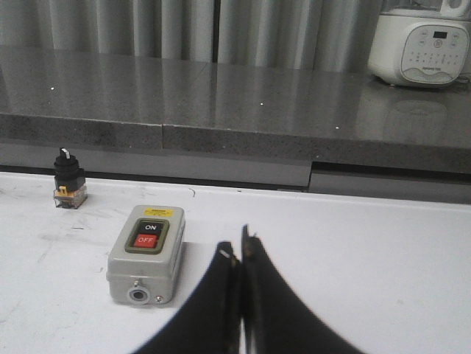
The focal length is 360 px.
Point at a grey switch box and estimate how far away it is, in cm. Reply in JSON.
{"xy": [144, 261], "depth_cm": 31.7}
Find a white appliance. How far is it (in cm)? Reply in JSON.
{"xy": [421, 42], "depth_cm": 82.1}
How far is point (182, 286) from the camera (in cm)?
36.2
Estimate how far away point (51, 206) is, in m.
0.475
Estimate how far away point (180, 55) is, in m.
1.107
